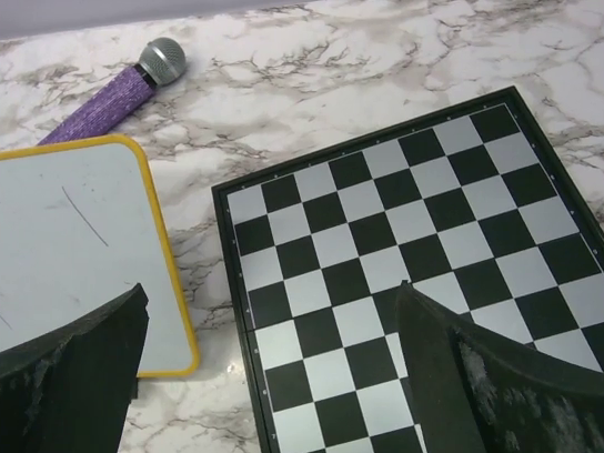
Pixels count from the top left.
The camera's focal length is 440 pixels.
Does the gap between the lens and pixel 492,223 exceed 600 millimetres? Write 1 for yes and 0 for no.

0

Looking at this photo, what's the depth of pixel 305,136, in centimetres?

48.1 centimetres

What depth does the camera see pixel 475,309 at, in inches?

13.9 inches

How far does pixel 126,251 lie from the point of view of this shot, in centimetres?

34.1 centimetres

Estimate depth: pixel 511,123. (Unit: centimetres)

41.6 centimetres

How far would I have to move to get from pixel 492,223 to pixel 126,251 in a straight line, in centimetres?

30.7 centimetres

